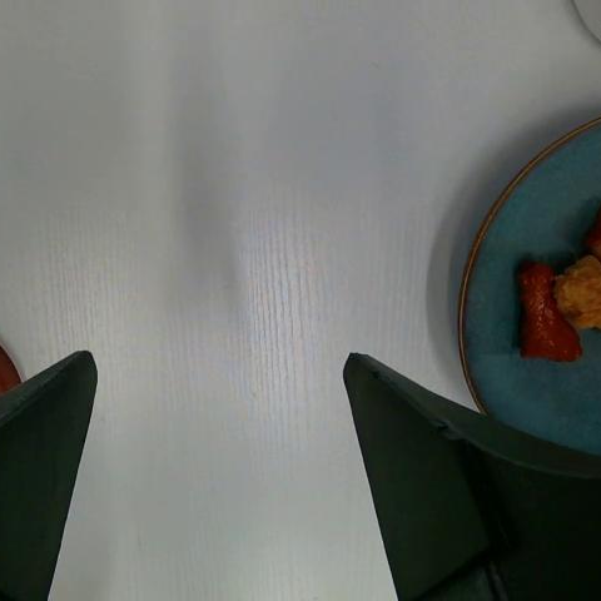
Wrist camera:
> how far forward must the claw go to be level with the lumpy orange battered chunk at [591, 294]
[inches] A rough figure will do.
4 in
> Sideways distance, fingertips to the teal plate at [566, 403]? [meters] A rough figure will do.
right by 0.21 m
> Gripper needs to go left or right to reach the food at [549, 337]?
right
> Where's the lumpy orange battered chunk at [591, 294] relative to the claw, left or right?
right
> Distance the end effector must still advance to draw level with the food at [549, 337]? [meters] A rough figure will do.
0.08 m
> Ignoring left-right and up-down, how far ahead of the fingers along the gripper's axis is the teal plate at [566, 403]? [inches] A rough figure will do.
3 in
